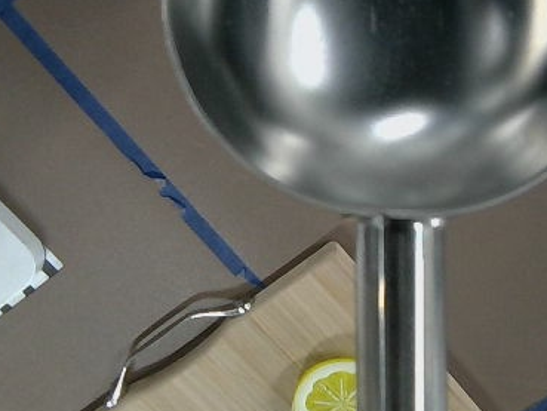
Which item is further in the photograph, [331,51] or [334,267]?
[334,267]

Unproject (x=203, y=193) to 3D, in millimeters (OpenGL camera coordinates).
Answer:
(-40, 7, -399)

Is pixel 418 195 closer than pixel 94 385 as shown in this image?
Yes

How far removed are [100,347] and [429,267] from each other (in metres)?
0.365

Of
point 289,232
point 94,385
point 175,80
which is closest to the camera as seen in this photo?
point 175,80

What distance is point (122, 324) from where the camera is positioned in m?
0.434

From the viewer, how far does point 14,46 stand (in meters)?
0.376

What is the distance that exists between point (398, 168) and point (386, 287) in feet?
0.075

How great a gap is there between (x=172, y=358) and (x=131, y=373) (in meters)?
0.029

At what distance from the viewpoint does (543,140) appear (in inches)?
4.94

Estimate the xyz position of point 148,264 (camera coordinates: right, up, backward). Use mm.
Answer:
(-73, -35, -418)

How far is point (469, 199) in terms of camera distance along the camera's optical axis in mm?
123

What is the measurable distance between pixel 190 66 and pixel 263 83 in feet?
0.057

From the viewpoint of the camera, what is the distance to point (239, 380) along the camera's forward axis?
0.425 m

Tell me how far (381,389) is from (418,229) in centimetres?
2.7

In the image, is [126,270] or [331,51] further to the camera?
[126,270]

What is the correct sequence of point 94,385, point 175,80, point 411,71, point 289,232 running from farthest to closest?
point 94,385
point 289,232
point 175,80
point 411,71

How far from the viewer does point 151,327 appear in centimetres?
43.4

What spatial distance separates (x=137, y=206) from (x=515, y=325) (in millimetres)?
241

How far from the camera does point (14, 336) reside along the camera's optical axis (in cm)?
44.2

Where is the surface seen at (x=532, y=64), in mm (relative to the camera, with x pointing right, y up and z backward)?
(47, 26, -121)

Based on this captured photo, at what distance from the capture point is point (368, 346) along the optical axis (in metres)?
0.113

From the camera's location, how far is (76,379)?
0.451m
